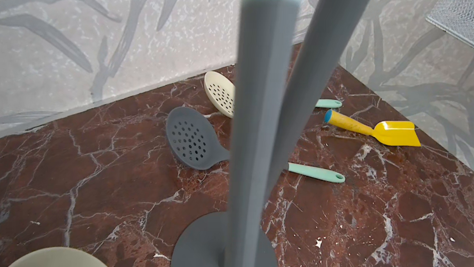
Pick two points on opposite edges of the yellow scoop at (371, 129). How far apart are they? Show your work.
Real span ≈ 19.8 cm
Opposite edges: (325, 122), (417, 136)
Span in pixels = sqrt((417 - 325)^2 + (136 - 122)^2) = 93 px
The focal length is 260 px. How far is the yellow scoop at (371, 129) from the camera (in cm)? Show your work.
Distance = focal length * real span / span in pixels = 260 * 19.8 / 93 = 55.4 cm
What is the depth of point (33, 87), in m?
0.41
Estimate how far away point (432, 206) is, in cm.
47.6
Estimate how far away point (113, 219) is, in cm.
35.7
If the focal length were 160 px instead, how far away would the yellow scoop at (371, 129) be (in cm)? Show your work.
Distance = focal length * real span / span in pixels = 160 * 19.8 / 93 = 34.1 cm
